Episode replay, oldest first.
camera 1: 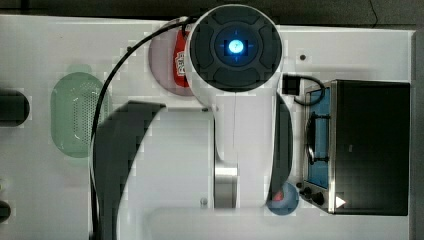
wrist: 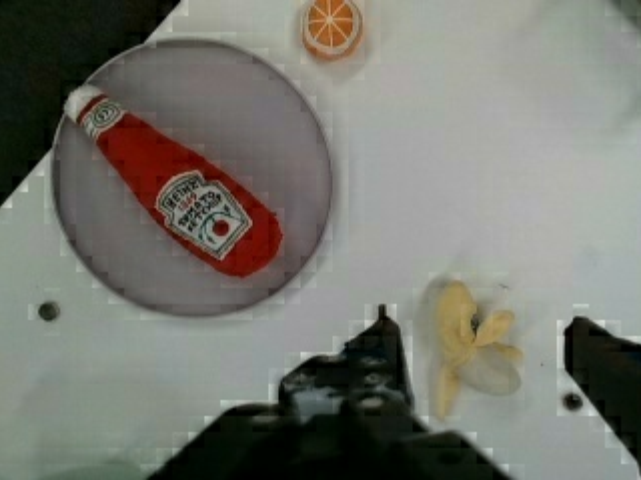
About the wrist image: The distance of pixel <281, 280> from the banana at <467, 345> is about 0.177 m.
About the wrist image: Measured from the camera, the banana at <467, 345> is 0.547 m away.
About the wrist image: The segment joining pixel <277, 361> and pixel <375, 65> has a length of 0.288 m.
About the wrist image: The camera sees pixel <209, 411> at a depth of 0.568 m.
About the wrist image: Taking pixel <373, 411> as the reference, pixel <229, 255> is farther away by 0.409 m.
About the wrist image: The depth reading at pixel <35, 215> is 0.575 m.
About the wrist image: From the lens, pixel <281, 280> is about 0.559 m away.
